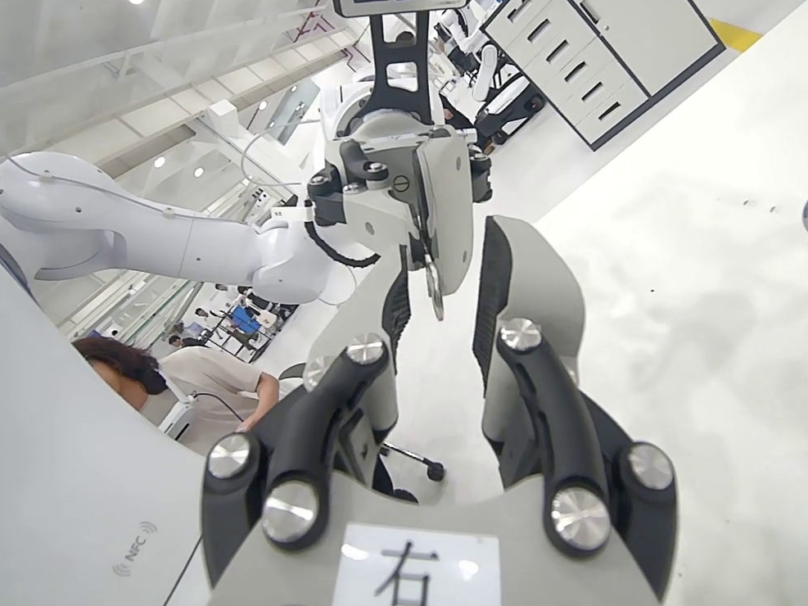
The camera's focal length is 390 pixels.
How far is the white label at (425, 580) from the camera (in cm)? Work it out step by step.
Real size ≈ 2.4 cm
Opposite edges: (338, 572), (500, 588)
Size in the image = √((500 - 338)² + (588 - 572)²) = 163 px
Depth = focal length × real size / size in the image = 390 × 2.4 / 163 = 5.7 cm
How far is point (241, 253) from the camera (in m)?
0.507
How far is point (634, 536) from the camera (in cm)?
6.4
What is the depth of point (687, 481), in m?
0.211
